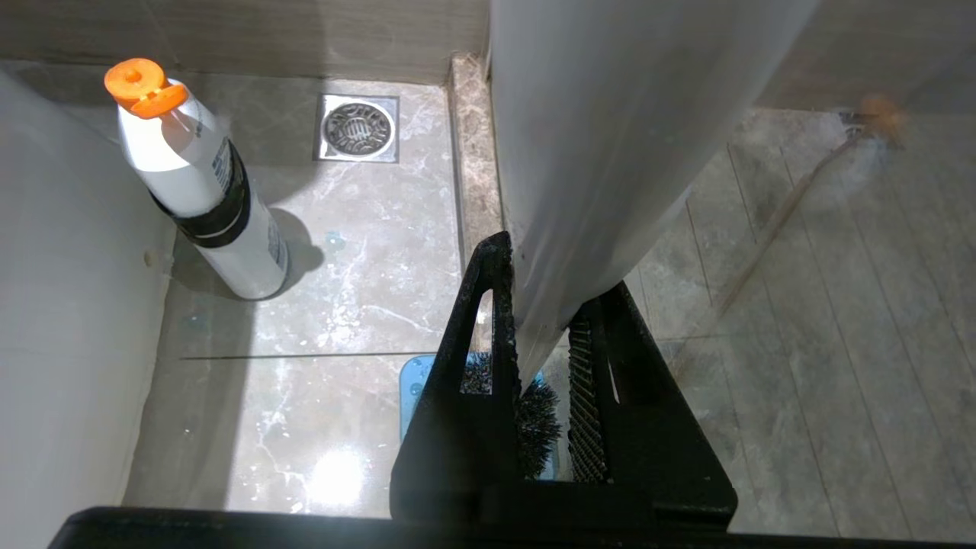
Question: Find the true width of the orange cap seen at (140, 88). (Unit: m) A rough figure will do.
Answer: Probably around 0.04 m.

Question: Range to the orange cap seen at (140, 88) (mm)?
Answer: Looks like 280 mm.

